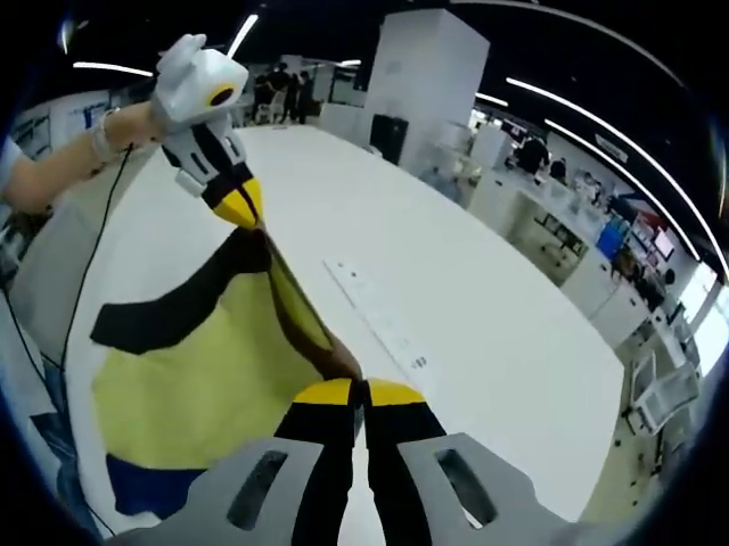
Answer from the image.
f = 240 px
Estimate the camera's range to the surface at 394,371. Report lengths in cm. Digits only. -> 31.5
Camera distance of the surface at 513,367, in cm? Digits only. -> 34.2
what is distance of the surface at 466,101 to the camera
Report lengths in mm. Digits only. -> 2301
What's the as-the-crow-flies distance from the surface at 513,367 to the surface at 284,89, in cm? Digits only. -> 586.0
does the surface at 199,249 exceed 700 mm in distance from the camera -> No
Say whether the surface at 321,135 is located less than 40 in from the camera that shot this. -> No
